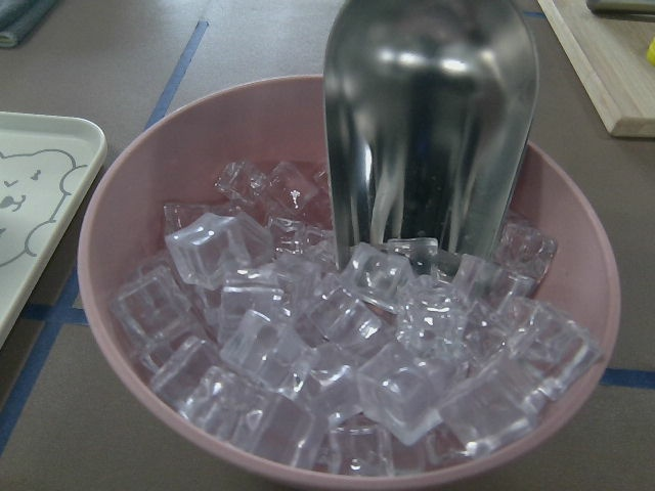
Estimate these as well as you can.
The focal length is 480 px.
Q: How far does the surface at (576,239) sit from the matt pink plastic bowl near (129,199)? Spell it out.
A: twenty centimetres
Q: So which is further, the surface at (647,45) or the surface at (136,240)?
A: the surface at (647,45)
Q: Going by depth from the camera, is the surface at (279,88) the nearer one relative to the surface at (295,460)? Reply YES or NO.
A: NO
